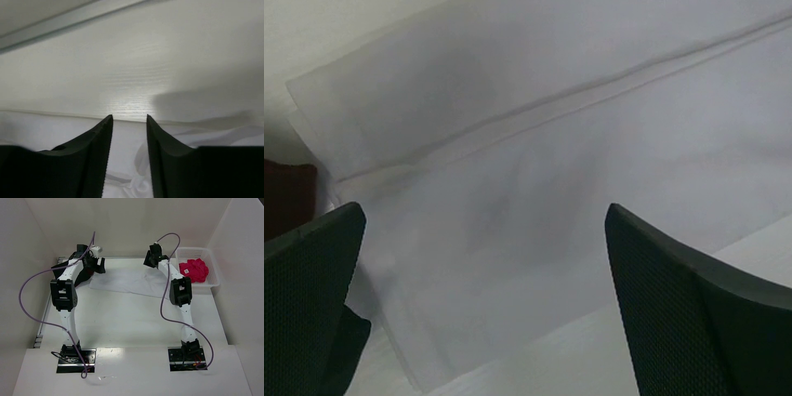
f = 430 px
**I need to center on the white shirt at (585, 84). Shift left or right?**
right

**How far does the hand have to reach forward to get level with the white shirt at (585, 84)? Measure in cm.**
10.4 cm

